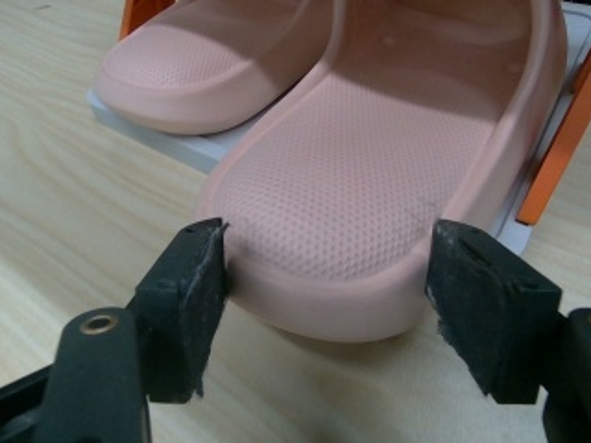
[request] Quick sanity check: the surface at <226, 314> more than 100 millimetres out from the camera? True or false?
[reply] True.
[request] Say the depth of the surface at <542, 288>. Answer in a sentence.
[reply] That's 65 millimetres.
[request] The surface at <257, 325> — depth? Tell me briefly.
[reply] Depth: 140 millimetres.
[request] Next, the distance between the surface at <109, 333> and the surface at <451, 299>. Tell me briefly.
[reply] Looks like 66 millimetres.
